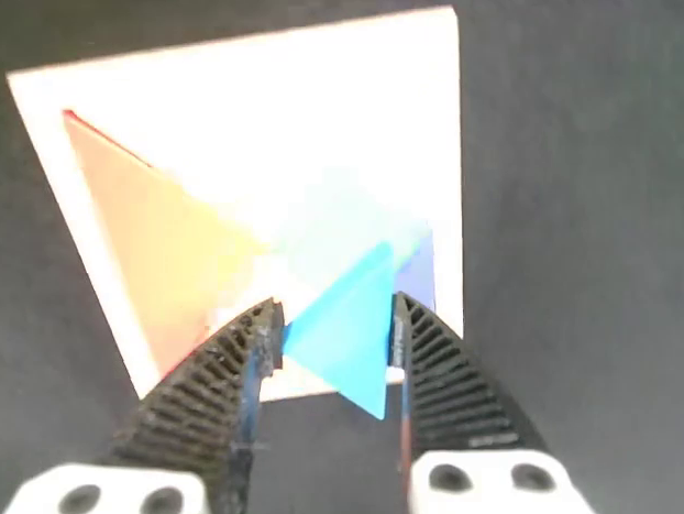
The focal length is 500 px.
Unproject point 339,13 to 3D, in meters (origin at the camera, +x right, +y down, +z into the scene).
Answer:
(-0.001, -0.069, 0.141)

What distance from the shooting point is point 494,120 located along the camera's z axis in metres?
0.162

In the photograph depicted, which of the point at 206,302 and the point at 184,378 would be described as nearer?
the point at 184,378

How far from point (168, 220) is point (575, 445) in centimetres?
21.0

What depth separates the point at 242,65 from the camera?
143 millimetres

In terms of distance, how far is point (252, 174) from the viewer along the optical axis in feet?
0.517

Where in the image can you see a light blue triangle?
(346, 334)

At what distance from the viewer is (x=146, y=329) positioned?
0.175 m

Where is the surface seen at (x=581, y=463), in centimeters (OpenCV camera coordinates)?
(11.6, 10.0, 24.7)

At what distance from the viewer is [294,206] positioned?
16.5 cm

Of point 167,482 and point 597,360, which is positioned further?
point 597,360

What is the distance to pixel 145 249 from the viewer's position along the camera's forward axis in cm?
16.3

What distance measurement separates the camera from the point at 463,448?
0.084 metres

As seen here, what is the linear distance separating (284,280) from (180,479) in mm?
104

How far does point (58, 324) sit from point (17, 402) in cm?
4.1

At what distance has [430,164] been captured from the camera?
16.3 cm

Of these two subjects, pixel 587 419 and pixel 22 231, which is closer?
pixel 22 231

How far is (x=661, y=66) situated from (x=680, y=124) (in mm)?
23
